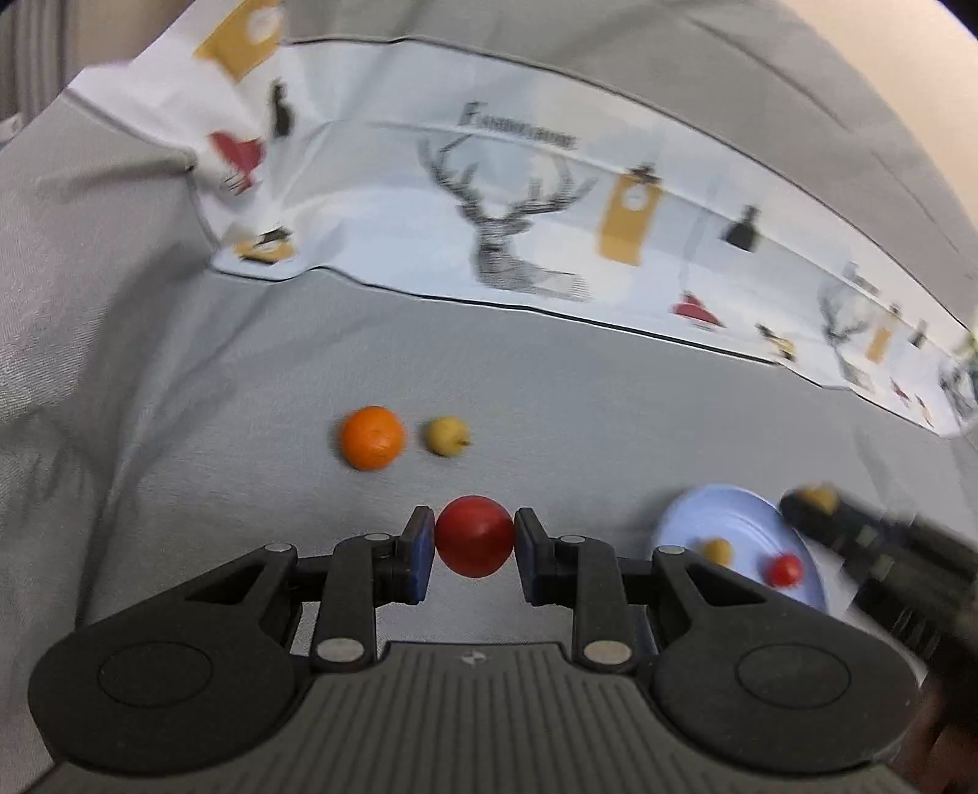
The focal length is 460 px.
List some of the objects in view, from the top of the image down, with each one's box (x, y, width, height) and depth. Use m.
orange fruit: [340, 406, 65, 64]; 0.259 m
yellow-green fruit: [426, 416, 44, 41]; 0.287 m
light blue plate: [649, 484, 178, 128]; 0.322 m
yellow-green fruit: [701, 538, 33, 29]; 0.286 m
red tomato: [766, 554, 37, 34]; 0.289 m

